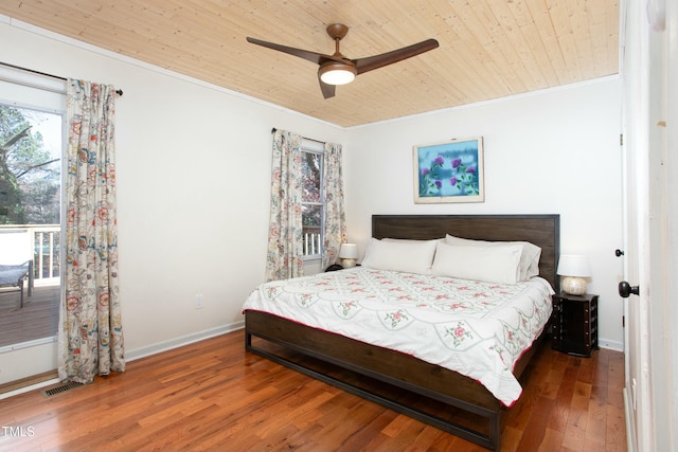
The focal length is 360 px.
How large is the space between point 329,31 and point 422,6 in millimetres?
648

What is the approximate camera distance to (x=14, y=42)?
2500mm

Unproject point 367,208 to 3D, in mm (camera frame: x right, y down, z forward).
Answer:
(407, -261, 5152)

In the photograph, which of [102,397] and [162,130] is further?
[162,130]

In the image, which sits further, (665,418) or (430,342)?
(430,342)

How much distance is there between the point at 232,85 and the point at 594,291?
13.7 ft

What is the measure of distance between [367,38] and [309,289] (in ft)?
6.69

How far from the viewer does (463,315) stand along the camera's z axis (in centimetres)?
218

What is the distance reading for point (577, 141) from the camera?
3.53m

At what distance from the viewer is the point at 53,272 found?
9.12ft

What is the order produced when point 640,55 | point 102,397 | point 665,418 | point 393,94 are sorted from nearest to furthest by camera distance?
point 665,418 < point 640,55 < point 102,397 < point 393,94

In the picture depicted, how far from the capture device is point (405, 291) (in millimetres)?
2980

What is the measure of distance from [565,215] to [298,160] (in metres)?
3.04

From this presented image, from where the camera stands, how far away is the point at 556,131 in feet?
12.0

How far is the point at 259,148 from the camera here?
416 centimetres

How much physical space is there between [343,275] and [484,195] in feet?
6.16

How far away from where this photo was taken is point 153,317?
3256mm

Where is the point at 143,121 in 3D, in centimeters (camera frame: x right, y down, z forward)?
(-175, -94, 319)

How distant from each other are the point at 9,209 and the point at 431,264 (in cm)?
371

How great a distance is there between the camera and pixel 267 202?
427cm

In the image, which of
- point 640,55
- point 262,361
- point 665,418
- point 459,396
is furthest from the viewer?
point 262,361

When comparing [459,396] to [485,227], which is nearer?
[459,396]

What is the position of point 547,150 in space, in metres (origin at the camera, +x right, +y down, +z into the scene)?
(2.17, -0.78, 3.71)
